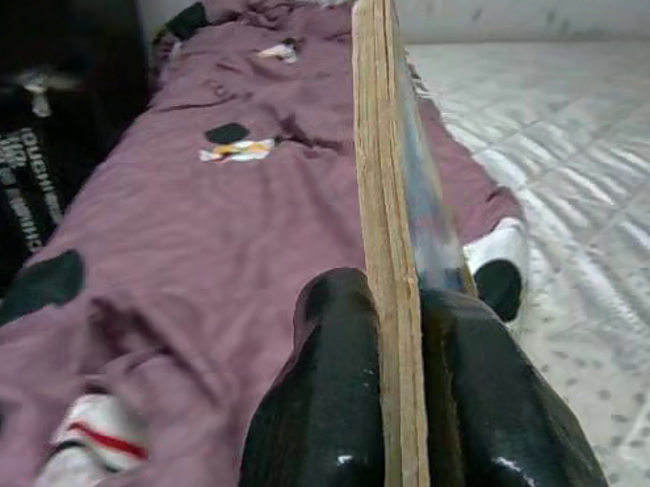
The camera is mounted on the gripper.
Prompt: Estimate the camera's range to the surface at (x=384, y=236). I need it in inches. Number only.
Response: 3.5

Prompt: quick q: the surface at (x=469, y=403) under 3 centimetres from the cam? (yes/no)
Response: no

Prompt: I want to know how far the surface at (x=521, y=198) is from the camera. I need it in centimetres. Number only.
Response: 53.3

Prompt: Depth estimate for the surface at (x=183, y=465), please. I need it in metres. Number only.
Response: 0.170

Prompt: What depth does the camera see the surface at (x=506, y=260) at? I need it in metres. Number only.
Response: 0.334

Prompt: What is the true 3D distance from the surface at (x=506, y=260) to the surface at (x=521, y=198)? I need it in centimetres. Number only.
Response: 22.3

